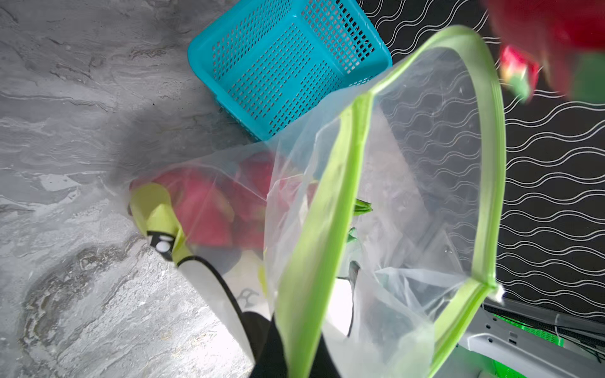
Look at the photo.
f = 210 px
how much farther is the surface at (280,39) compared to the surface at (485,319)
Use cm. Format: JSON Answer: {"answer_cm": 9.1}
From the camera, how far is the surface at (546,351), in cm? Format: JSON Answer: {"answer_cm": 30.9}
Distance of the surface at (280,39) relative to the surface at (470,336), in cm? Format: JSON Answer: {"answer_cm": 62.3}
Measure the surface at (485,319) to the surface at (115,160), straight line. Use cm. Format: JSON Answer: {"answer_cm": 62.9}
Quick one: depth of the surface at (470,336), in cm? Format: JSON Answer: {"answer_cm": 34.8}
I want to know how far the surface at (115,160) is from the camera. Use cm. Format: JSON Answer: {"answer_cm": 29.4}
